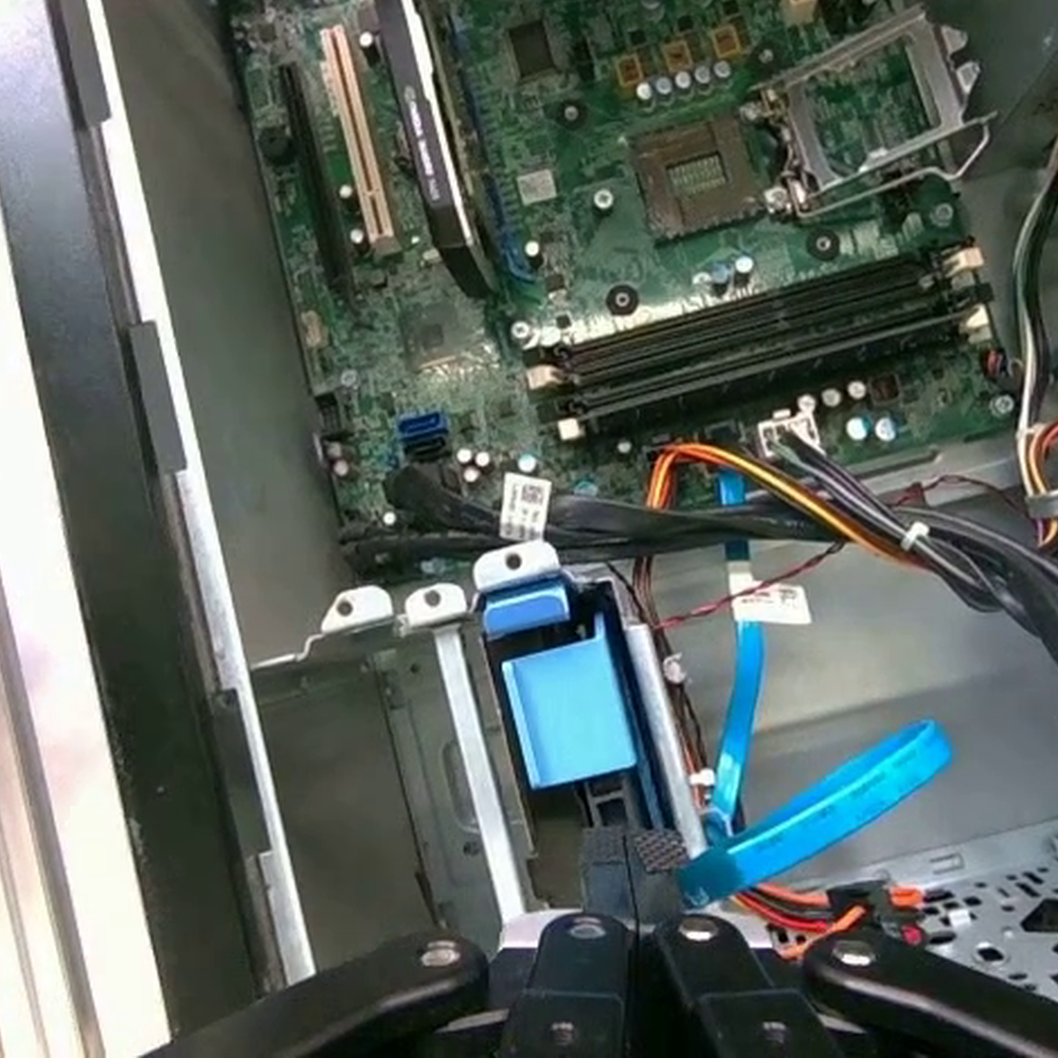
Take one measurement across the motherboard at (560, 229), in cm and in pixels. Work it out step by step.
Actual span ≈ 24.7 cm
Opposite edges: (287, 271), (965, 167)
Span in pixels = sqrt((965 - 287)^2 + (271 - 167)^2) = 686 px
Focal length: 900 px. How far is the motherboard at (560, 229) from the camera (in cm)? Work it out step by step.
Distance from the camera = focal length * actual span / span in pixels = 900 * 24.7 / 686 = 32.4 cm
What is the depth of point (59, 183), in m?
0.177
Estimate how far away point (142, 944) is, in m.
0.343
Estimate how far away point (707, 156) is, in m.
0.327
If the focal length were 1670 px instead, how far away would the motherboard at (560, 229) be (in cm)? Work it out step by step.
Distance from the camera = focal length * actual span / span in pixels = 1670 * 24.7 / 686 = 60.1 cm
